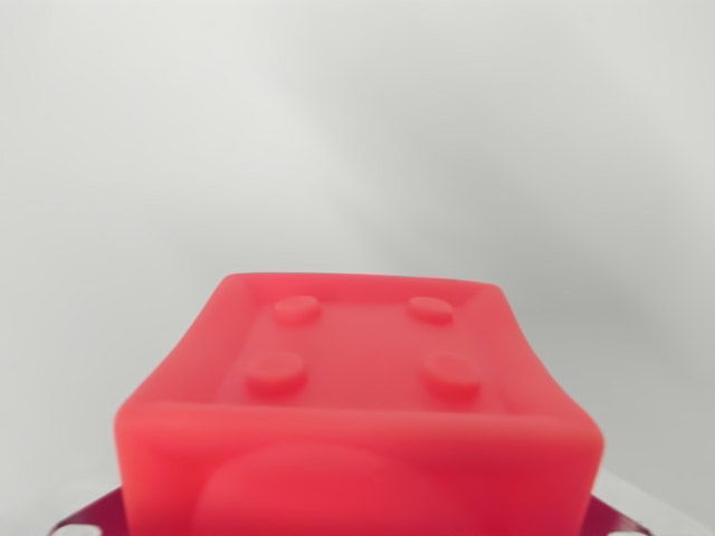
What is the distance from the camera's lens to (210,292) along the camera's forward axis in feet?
0.797

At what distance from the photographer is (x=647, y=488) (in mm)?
269

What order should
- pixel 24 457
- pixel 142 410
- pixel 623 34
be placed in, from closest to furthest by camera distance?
1. pixel 142 410
2. pixel 623 34
3. pixel 24 457

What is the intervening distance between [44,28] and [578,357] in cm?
25.3

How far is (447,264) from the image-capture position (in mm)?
239

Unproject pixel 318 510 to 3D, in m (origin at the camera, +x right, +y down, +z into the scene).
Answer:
(-0.006, 0.029, 0.068)

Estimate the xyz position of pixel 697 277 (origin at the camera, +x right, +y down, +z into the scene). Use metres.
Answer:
(0.140, 0.003, 0.240)

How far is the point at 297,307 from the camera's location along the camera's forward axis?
0.293 ft

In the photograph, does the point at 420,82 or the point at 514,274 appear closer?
the point at 420,82

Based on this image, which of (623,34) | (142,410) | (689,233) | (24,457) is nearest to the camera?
(142,410)

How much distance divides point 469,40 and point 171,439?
0.193m

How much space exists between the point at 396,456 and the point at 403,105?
178mm

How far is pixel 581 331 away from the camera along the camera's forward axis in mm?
247

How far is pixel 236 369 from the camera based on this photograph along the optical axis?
0.075 m

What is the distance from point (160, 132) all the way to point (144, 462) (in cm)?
18.4

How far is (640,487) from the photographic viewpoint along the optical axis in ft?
0.881

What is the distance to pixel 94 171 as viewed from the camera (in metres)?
0.229

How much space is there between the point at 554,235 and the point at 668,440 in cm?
11.4

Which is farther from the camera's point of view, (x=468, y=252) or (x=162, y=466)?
(x=468, y=252)

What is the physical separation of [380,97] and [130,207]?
0.111 m

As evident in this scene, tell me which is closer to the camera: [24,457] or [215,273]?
[215,273]

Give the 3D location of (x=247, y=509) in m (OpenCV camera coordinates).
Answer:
(-0.014, 0.029, 0.068)

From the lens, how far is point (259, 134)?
22.5 cm
